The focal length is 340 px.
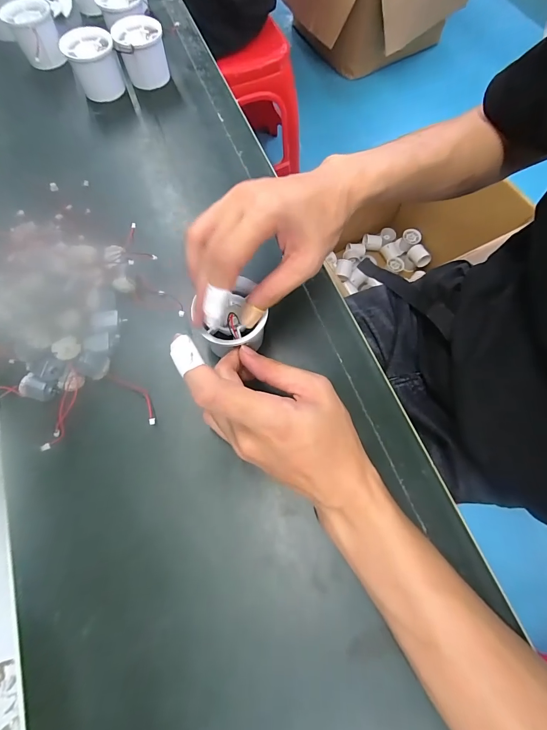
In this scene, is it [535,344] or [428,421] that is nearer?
[535,344]

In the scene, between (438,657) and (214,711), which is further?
(214,711)

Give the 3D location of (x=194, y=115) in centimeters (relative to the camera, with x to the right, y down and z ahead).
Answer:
(-9.7, -31.0, 36.6)

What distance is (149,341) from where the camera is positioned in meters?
0.293

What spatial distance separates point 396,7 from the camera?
106.1 centimetres

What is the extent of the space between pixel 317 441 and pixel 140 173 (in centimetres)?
32.4

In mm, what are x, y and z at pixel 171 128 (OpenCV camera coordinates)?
(-122, -285, 356)

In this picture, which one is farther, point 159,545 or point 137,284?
point 137,284

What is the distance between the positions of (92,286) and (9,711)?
27.8 cm

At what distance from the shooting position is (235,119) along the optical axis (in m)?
0.359

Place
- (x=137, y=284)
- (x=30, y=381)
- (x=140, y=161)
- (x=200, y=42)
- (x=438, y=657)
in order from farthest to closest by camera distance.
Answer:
(x=200, y=42), (x=140, y=161), (x=137, y=284), (x=30, y=381), (x=438, y=657)

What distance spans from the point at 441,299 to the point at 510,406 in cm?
13.5

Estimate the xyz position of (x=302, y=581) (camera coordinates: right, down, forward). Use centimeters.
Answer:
(1.9, 14.0, 25.4)

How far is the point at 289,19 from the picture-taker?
1.398 metres

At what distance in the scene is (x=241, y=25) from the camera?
691 mm

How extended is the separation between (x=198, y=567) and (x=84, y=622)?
0.261 feet

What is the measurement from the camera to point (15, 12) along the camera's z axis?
0.334 meters

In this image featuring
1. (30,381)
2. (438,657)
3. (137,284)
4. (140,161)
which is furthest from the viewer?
(140,161)

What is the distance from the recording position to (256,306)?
9.17 inches

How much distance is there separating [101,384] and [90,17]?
1.804 feet

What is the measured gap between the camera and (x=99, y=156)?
32.3 centimetres

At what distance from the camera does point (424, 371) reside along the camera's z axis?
43.2cm

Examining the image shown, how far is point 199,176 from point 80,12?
1.244 ft
